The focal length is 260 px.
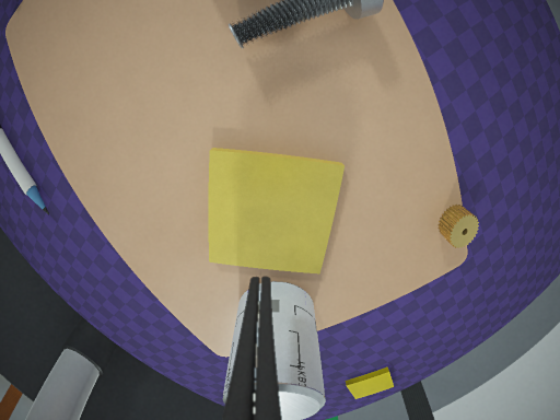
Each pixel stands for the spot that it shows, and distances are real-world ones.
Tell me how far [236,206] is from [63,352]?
1.401ft

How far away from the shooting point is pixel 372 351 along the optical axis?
0.29 meters

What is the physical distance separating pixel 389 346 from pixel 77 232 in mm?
394

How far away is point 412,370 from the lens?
317 mm

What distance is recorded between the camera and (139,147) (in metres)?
0.18

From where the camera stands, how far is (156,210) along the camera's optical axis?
0.20 metres

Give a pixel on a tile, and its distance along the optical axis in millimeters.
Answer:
(270, 209), 192 millimeters

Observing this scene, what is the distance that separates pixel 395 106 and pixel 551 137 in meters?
0.22

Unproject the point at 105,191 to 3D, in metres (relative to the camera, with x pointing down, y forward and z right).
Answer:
(-0.016, 0.196, -0.157)

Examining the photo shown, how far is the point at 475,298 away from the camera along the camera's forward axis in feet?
0.83

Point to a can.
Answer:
[290, 350]

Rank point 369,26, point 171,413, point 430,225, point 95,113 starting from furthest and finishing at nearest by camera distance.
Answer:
1. point 171,413
2. point 430,225
3. point 95,113
4. point 369,26

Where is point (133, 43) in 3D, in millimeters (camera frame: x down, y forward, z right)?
(-126, 145, -110)

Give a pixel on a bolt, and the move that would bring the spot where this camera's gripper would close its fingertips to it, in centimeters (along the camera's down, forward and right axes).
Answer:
(295, 14), offset (-15.2, -1.0, 1.9)

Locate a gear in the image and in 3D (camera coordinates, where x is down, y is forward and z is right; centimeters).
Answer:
(458,225), at (1.3, 18.4, 15.2)

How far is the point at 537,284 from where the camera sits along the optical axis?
0.26m

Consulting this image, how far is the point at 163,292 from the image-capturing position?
0.796 ft

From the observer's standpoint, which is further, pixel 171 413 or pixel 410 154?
pixel 171 413

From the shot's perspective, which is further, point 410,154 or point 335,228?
point 335,228

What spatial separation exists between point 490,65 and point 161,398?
2.515 feet

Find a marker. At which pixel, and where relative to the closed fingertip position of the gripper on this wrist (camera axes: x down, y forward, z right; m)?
(20, 171), offset (-0.077, 0.039, -0.263)

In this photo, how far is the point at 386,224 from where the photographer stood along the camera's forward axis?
0.681ft
